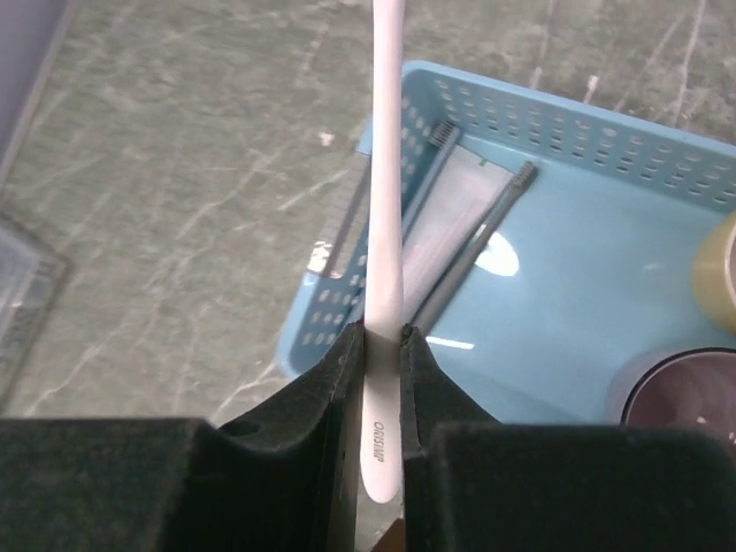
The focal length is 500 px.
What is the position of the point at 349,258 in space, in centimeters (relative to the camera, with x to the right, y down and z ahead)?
(-1.2, -1.2, 32.9)

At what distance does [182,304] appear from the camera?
445 mm

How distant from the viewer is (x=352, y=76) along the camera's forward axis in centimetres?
41.0

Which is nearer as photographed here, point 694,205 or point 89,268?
point 694,205

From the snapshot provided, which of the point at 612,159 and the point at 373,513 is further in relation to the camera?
the point at 373,513

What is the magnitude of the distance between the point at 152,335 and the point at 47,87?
29.2 centimetres

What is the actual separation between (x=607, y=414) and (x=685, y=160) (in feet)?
0.528

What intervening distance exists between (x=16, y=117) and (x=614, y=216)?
2.061 ft

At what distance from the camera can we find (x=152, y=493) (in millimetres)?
33

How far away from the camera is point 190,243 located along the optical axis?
449 mm

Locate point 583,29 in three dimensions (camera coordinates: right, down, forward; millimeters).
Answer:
(156, -179, 348)

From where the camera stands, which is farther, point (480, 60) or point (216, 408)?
point (216, 408)

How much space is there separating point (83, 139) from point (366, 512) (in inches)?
17.18

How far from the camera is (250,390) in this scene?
1.358 feet

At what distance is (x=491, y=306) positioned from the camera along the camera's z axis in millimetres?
349

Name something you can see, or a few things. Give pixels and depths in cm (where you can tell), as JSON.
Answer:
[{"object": "purple mug", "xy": [725, 436]}, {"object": "white toothbrush", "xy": [385, 220], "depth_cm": 12.9}]

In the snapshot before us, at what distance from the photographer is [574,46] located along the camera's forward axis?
1.145ft

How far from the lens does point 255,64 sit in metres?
0.444
